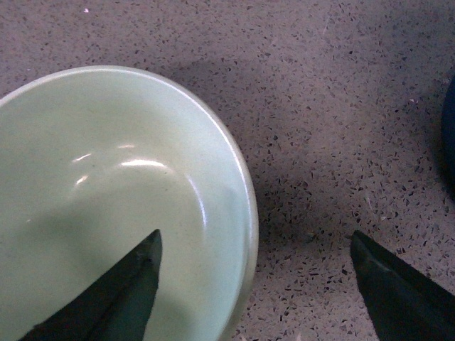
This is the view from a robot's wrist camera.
The green bowl at (114, 155), left of the hand or right of it? -> Left.
how far till the fingertips are even with the green bowl at (114, 155)
(Unit: centimetres) -> Approx. 5.5 cm.
